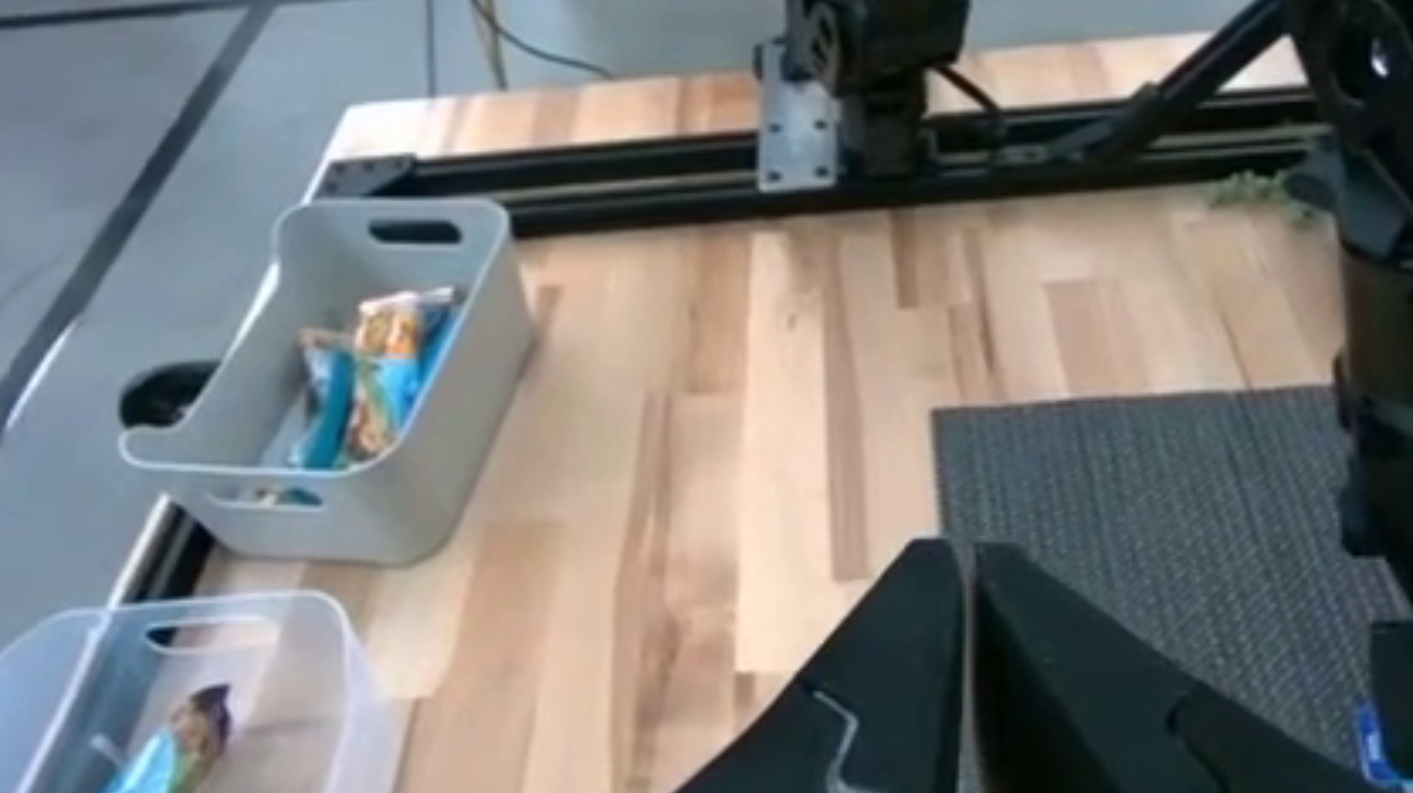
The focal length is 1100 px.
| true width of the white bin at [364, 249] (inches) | 8.7 |
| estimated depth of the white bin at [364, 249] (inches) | 25.1 |
